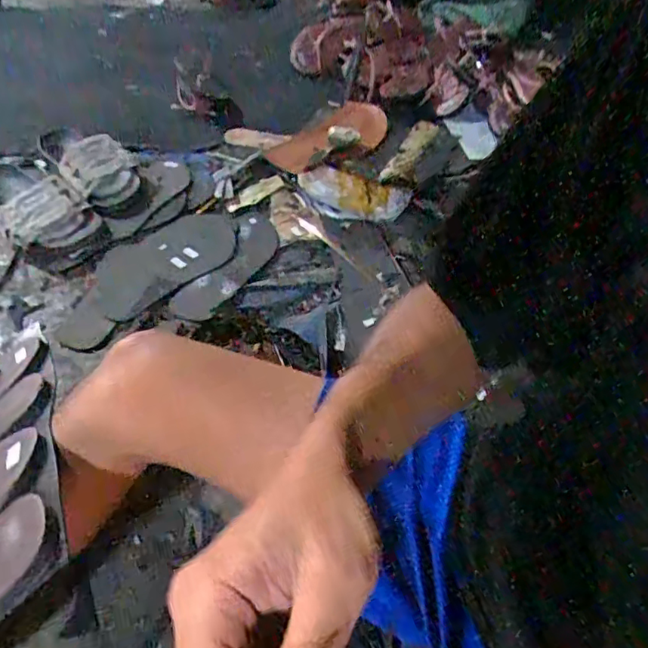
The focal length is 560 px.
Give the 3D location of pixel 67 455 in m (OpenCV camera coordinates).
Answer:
(-0.212, 0.109, 0.463)

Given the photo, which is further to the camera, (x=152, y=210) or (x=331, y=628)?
(x=152, y=210)

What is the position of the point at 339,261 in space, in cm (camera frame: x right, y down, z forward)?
(2.4, -9.6, 86.5)

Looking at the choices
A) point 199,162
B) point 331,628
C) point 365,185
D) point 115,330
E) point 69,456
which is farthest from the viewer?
point 199,162

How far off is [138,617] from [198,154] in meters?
0.784

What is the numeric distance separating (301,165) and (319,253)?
17.9 cm

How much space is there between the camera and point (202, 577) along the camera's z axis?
199mm

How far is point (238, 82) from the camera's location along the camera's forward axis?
111.5 cm

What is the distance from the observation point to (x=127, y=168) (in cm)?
92.7

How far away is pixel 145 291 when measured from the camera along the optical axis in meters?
0.837

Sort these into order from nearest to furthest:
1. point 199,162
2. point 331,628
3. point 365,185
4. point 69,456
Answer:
1. point 331,628
2. point 69,456
3. point 365,185
4. point 199,162

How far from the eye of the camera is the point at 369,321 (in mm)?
780

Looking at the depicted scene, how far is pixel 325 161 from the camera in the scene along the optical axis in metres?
0.902

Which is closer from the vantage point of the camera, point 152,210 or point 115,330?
point 115,330

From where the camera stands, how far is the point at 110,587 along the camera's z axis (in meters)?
0.496

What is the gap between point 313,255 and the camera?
0.883 metres

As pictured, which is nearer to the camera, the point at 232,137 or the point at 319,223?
the point at 319,223

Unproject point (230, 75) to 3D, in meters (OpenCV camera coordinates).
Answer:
(-0.179, -0.477, 1.073)

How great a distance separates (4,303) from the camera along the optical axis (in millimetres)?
773

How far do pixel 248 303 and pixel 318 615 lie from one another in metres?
0.626

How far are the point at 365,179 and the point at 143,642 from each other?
689mm

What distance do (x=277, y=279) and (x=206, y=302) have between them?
0.110 m
